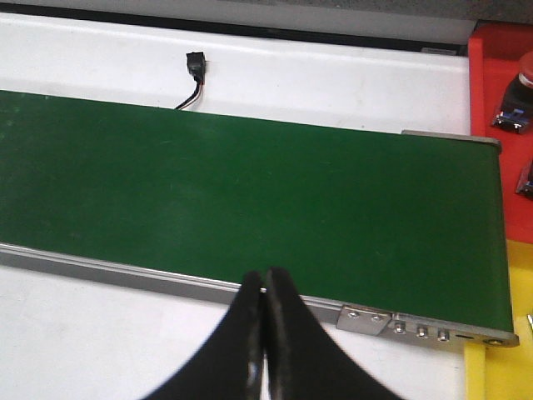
Robot, how far forward along the approach axis is the yellow tray at pixel (498, 372) from your fingertips?
=> 15.0 centimeters
what in-plane offset gets the end effector aligned with the yellow tray at pixel (498, 372) in the wrist cam view
=> 17.5 centimeters right; 17.0 centimeters down
